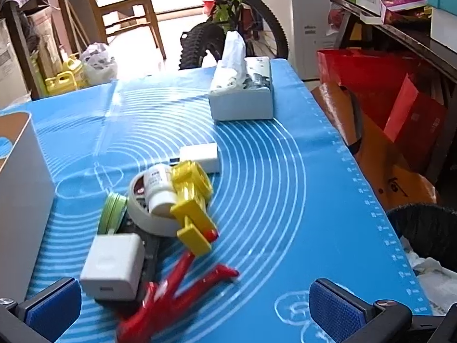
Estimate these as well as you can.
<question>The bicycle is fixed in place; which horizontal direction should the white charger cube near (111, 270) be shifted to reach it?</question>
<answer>right</answer>
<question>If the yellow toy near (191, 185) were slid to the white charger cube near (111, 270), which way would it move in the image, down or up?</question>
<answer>down</answer>
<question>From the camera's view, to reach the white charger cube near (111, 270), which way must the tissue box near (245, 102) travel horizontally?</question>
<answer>left</answer>
